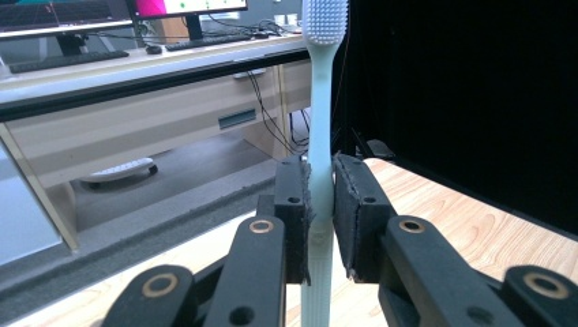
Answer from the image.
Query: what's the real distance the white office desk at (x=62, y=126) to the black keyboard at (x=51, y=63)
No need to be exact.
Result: 40 cm
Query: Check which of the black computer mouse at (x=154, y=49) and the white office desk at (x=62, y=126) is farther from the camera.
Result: The black computer mouse
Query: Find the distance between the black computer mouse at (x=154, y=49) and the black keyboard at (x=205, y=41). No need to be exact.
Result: 29 cm
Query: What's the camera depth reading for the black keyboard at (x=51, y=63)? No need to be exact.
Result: 139 cm
